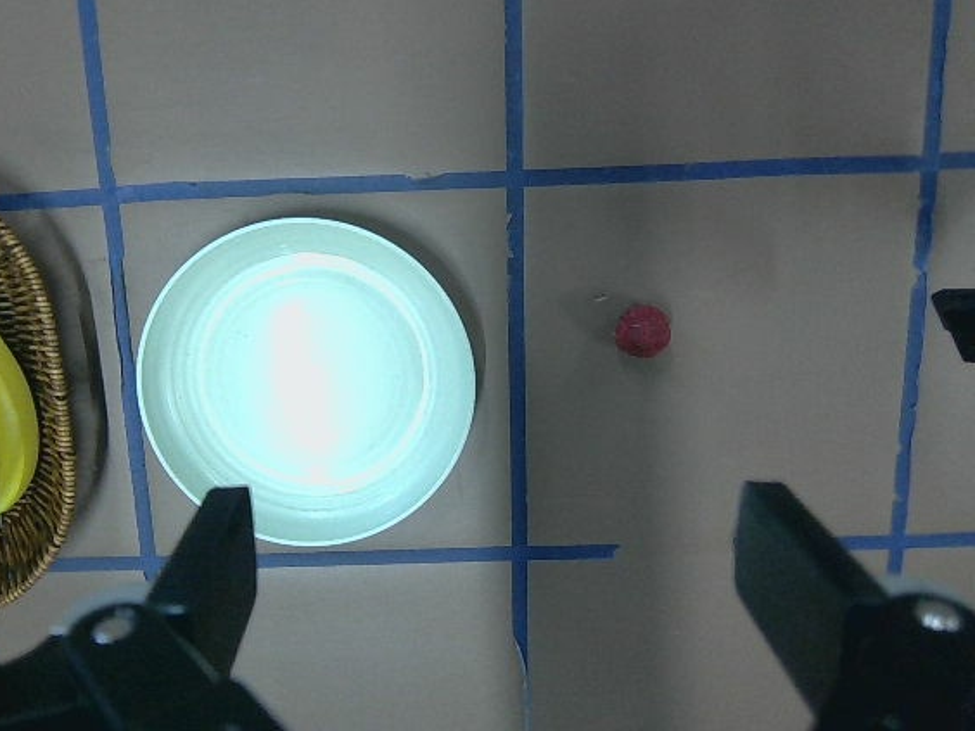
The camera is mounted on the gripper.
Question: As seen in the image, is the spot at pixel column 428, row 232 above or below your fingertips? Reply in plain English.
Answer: The spot at pixel column 428, row 232 appears above the fingertips in the image.

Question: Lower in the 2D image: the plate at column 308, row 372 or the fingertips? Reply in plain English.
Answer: In the 2D image, the fingertips appear lower than the plate at column 308, row 372.

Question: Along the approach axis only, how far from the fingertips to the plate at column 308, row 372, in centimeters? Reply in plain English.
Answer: 31.9 centimetres or so.

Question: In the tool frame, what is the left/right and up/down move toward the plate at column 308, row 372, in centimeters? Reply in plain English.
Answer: Move 9.5 centimetres left and 6.4 centimetres down.

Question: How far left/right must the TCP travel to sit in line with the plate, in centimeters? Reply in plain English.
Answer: Probably 9.5 centimetres left.

